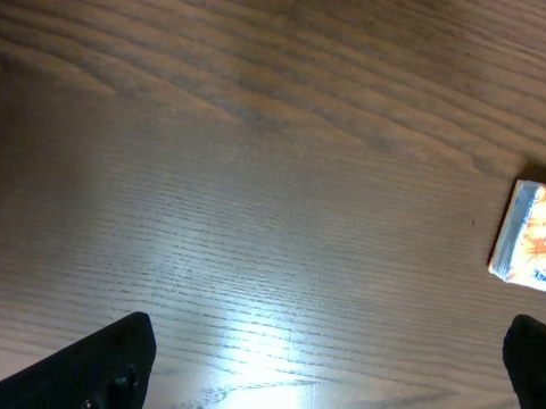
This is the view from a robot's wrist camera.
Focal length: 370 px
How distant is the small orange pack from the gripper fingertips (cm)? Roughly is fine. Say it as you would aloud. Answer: Twenty-two centimetres
